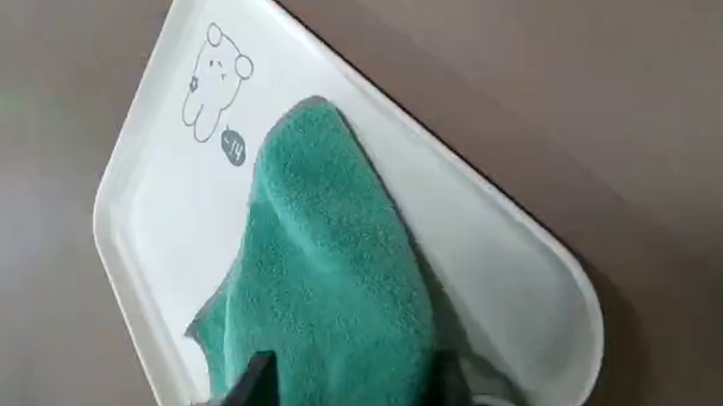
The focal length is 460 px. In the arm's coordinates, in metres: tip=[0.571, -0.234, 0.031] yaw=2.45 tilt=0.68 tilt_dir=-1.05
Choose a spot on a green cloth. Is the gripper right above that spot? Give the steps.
Green cloth: at (324, 288)
Spot straight below the gripper: (357, 365)
Error right in the picture ≈ -0.015 m
Error up in the picture ≈ 0.025 m
Picture right, in the arm's axes = (cos(yaw), sin(yaw)) = (cos(2.45), sin(2.45)) = (-0.770, 0.638)
Picture up, in the arm's axes = (-sin(yaw), cos(yaw)) = (-0.638, -0.770)
Move = error right × picture right + error up × picture up = -0.015 × (-0.770, 0.638) + 0.025 × (-0.638, -0.770) = (-0.004, -0.029) m
Target = tip + move = (0.571, -0.234) + (-0.004, -0.029) = (0.567, -0.263) m
Length of the move = √((-0.004)² + (-0.029)²) = 0.029 m
Lined up (within 0.02 m)? 0.029 ≥ 0.02, so no
